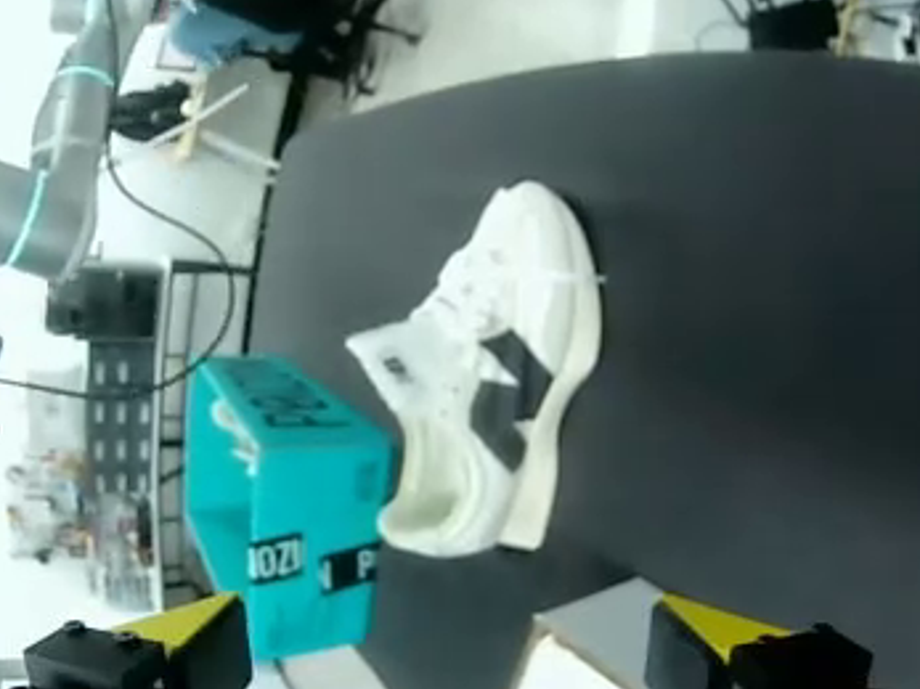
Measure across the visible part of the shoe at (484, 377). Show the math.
Physical size ≈ 23.4 cm
Edges: (462, 248), (513, 548)
Size in the image = √((513 − 462)² + (548 − 248)²) = 304 px
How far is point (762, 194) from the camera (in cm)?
28.8
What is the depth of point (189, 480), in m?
0.88
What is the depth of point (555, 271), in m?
0.37
